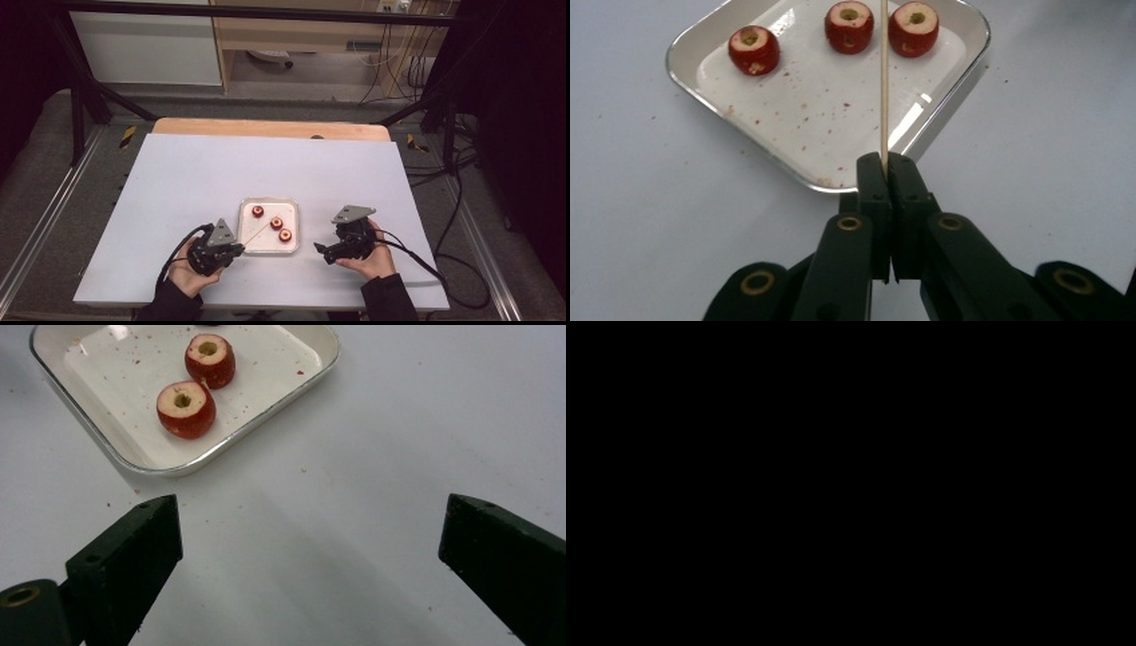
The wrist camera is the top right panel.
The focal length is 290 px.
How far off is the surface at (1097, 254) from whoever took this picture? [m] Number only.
0.132
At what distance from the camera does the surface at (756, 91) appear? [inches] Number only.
6.8
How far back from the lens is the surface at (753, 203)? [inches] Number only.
5.7
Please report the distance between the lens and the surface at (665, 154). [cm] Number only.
15.9
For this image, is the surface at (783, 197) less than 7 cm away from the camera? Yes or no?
no
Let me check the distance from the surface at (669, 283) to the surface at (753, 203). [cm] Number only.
5.0
